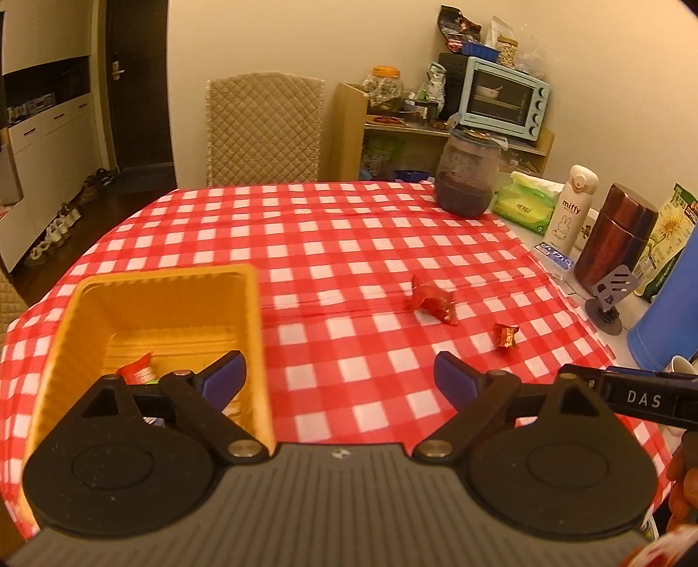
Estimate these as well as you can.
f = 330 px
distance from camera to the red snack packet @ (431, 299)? The red snack packet @ (431, 299) sits about 370 millimeters away.
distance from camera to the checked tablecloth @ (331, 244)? The checked tablecloth @ (331, 244) sits about 492 millimeters away.
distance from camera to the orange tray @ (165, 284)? The orange tray @ (165, 284) sits about 306 millimeters away.
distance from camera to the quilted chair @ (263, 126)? The quilted chair @ (263, 126) sits about 1073 millimeters away.
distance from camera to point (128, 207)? Point (128, 207) sits about 2058 millimeters away.
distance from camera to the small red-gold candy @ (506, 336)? The small red-gold candy @ (506, 336) sits about 349 millimeters away.
